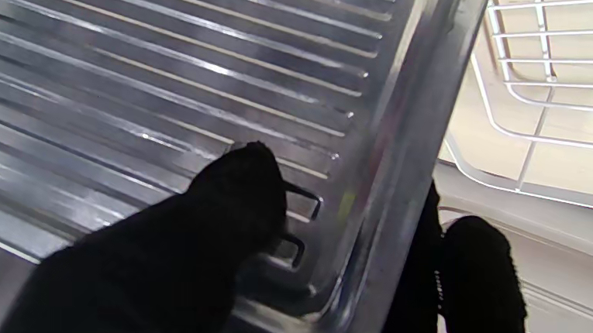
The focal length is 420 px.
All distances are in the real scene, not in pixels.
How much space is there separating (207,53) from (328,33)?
1.47 inches

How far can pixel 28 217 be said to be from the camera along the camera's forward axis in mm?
116

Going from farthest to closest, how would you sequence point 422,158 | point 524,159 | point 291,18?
1. point 524,159
2. point 291,18
3. point 422,158

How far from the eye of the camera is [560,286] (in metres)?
0.477

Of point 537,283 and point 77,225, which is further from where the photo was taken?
point 537,283

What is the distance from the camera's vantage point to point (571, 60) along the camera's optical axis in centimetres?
32.7

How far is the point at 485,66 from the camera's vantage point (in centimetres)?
37.5

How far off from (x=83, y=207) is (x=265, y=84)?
64mm

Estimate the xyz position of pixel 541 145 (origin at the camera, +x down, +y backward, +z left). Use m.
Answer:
(-0.021, -0.426, -0.240)

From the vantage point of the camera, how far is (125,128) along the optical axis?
12.5cm

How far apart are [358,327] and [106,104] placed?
0.096 m

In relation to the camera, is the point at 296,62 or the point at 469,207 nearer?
the point at 296,62

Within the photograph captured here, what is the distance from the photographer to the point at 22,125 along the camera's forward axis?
0.127 metres

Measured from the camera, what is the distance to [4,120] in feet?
0.418

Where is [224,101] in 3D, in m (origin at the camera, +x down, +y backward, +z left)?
(-0.019, -0.125, 0.022)

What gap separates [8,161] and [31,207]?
1.7cm

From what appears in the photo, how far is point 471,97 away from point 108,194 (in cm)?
38.1

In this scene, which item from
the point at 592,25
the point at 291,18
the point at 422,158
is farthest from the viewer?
the point at 592,25

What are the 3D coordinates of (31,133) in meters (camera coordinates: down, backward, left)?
(-0.010, -0.126, 0.081)

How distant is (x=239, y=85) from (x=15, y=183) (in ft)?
0.238

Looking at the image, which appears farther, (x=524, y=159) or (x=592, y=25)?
(x=524, y=159)

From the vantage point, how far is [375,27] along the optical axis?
128 millimetres

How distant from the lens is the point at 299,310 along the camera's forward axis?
0.110 metres
